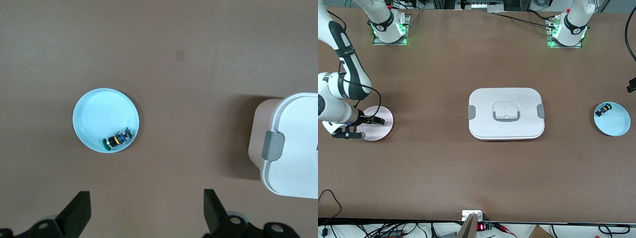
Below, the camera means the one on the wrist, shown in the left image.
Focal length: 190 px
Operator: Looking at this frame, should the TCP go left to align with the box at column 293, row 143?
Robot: no
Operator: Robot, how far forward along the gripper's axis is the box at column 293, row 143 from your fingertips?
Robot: 24.3 centimetres
